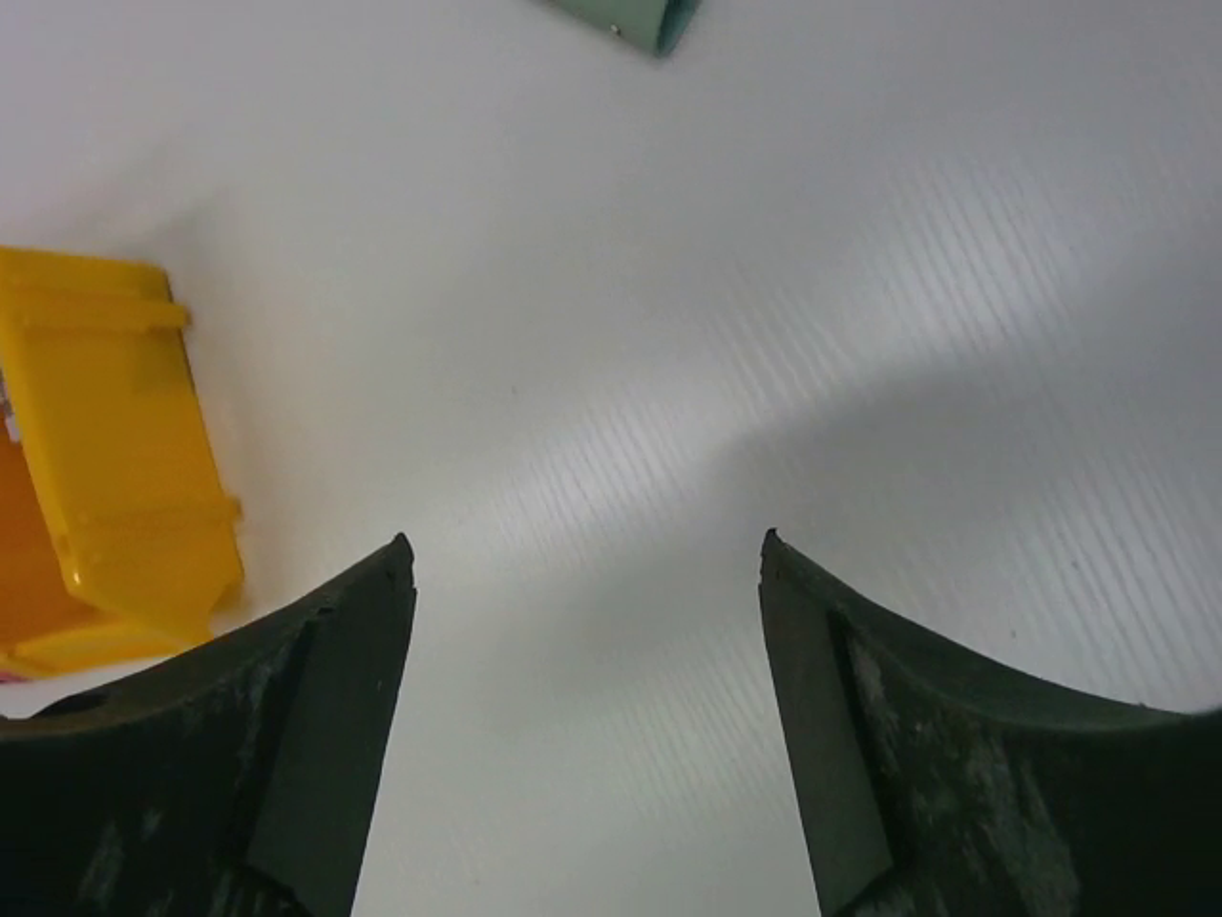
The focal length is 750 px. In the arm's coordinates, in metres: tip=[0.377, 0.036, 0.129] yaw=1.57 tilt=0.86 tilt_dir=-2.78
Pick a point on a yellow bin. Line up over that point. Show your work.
Yellow bin: pixel (121, 562)
Going straight down, the gripper lands at: (724, 494)
Offset right in the image ≈ -0.211 m
Offset up in the image ≈ -0.027 m
Image right, in the arm's axes = (cos(yaw), sin(yaw)) = (cos(1.57), sin(1.57)) = (0.001, 1.000)
Image up, in the arm's axes = (-sin(yaw), cos(yaw)) = (-1.000, 0.001)
Move = offset right × image right + offset up × image up = -0.211 × (0.001, 1.000) + (-0.027) × (-1.000, 0.001) = (0.027, -0.211) m
Target = tip + move = (0.377, 0.036) + (0.027, -0.211) = (0.404, -0.175) m
Length of the move = √(0.027² + (-0.211)²) = 0.213 m
Lined up already (within 0.02 m)? 0.213 ≥ 0.02, so no
